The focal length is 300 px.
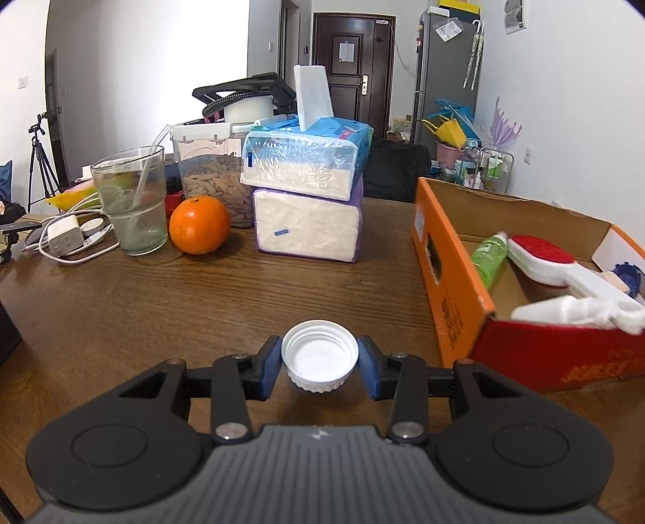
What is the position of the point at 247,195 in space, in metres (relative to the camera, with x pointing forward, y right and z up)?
(0.315, -0.080, 0.080)

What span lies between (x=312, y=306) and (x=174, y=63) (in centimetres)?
289.7

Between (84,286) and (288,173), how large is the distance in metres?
0.239

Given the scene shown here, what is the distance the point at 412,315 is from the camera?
233 mm

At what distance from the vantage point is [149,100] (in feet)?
7.342

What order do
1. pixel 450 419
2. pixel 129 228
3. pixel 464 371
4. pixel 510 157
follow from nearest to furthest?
pixel 464 371, pixel 450 419, pixel 129 228, pixel 510 157

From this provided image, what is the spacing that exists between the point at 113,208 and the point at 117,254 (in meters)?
0.062

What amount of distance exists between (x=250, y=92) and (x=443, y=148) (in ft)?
7.962

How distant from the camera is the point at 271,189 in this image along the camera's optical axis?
0.263 meters

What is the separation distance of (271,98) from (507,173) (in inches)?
72.46

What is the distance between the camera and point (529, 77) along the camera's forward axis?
1.214 meters

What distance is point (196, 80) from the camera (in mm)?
2092

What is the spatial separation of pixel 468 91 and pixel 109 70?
3620mm

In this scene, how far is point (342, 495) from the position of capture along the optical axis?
0.041 m

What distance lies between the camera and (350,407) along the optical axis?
16.5 centimetres

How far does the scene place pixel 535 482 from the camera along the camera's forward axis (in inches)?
1.37

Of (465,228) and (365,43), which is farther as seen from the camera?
(365,43)

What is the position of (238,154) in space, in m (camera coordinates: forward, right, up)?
(0.289, -0.085, 0.119)

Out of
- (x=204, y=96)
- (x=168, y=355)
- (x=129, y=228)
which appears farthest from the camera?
(x=204, y=96)

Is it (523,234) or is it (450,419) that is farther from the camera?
(523,234)

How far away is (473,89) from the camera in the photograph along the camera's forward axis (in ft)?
7.043

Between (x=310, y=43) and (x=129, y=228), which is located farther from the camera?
(x=310, y=43)

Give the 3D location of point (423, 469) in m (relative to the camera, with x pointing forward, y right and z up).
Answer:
(0.046, 0.019, -0.038)
